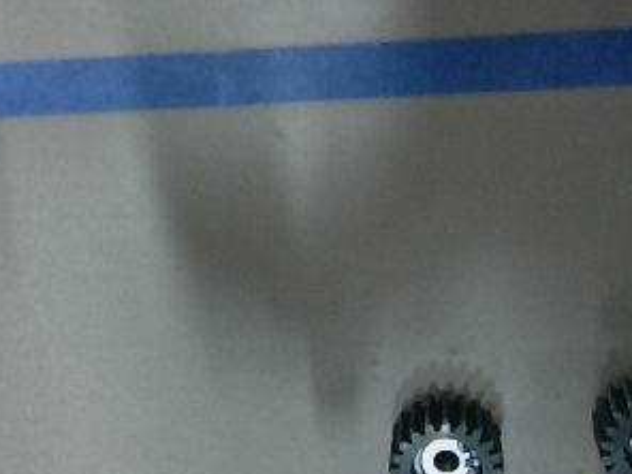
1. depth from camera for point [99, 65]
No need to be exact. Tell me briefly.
The camera is separated from point [99, 65] by 19 cm.
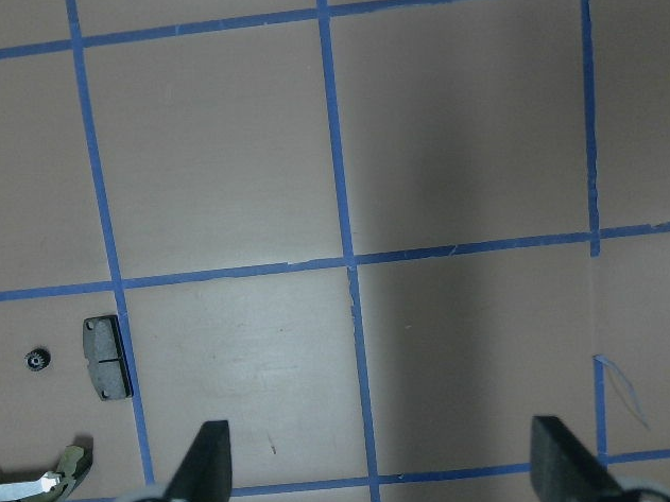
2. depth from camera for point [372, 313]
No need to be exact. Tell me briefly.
The camera is separated from point [372, 313] by 50 cm.
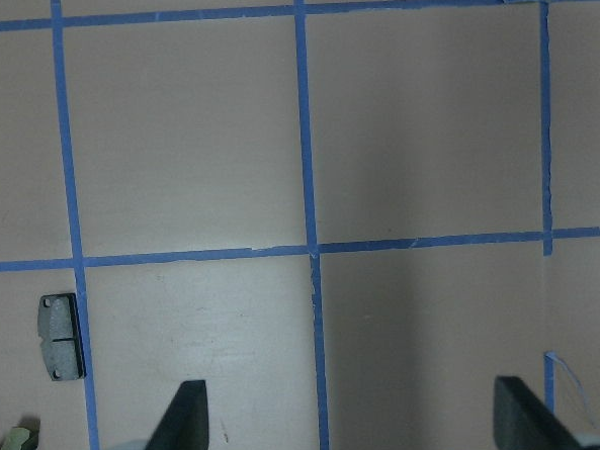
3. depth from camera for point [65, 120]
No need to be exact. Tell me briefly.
The camera is separated from point [65, 120] by 47 cm.
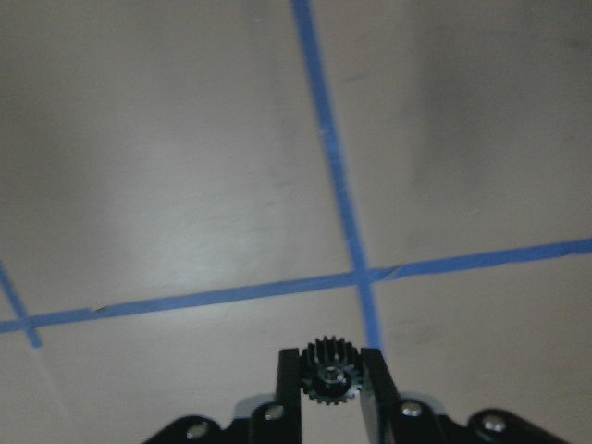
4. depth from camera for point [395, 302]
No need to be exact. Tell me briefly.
The camera is separated from point [395, 302] by 28 cm.
